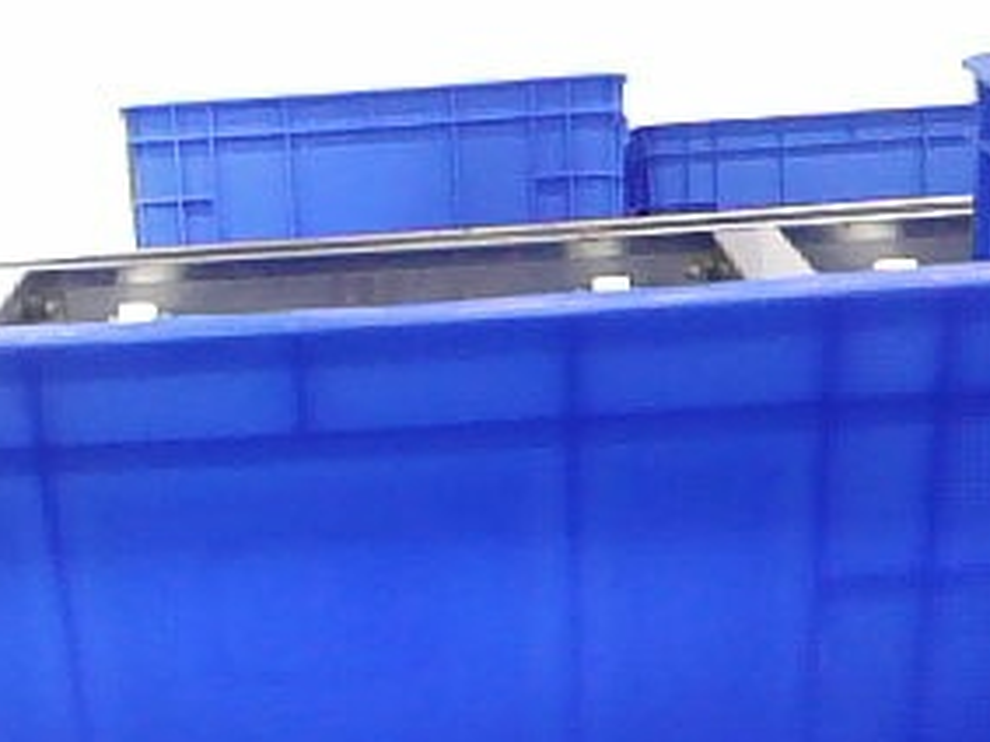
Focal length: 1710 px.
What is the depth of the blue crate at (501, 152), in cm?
133.1
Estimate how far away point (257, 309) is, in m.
1.047
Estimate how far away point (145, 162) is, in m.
1.336
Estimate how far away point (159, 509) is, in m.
0.442
